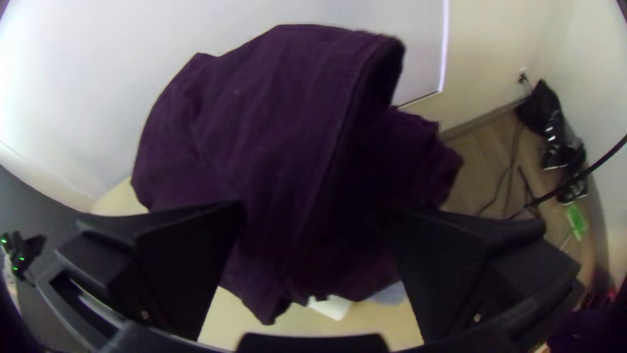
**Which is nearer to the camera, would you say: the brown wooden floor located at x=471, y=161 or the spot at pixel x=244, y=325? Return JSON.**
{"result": "spot at pixel x=244, y=325"}

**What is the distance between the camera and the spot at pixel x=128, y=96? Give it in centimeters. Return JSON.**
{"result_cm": 43.6}

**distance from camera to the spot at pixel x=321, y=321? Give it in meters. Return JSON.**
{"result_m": 0.220}

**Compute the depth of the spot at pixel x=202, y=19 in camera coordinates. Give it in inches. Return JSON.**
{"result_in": 14.0}

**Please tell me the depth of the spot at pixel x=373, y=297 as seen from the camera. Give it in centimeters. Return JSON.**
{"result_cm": 18.0}

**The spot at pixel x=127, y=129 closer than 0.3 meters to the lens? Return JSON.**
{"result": false}

